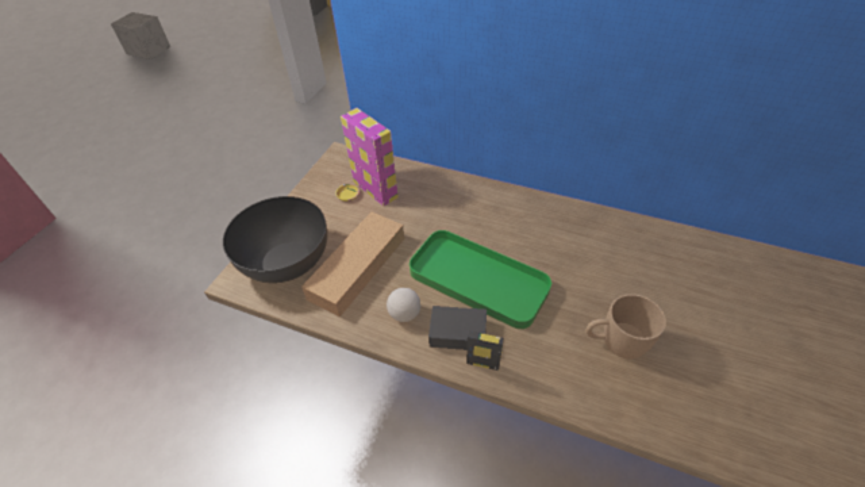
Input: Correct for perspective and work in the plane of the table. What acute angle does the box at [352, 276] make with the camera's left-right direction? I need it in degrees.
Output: ~60°.
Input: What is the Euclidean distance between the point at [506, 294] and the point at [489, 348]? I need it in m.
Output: ~0.188 m.
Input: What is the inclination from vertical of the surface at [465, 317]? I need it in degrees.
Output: ~90°.
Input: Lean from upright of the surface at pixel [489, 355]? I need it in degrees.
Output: ~0°.
